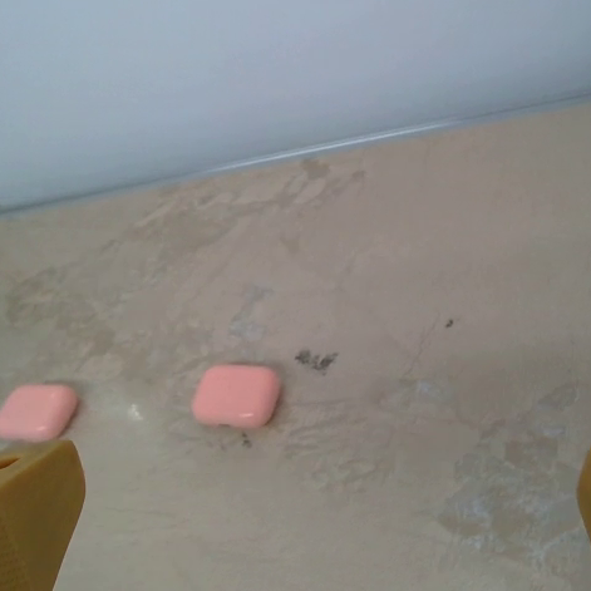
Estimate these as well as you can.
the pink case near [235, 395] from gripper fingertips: 25 centimetres
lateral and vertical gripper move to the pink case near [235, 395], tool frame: 6 centimetres left / 14 centimetres down
